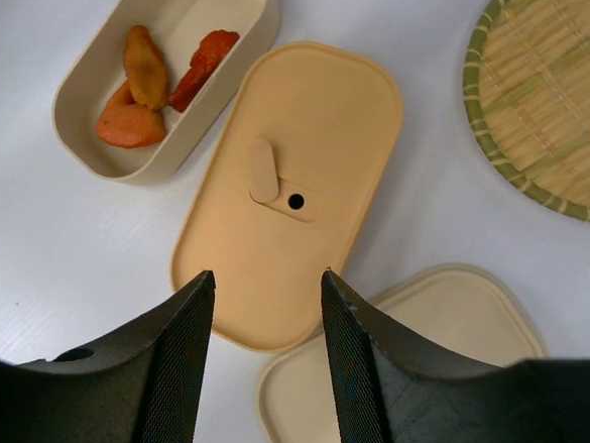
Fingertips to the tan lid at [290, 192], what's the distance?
It's 10.3 centimetres.
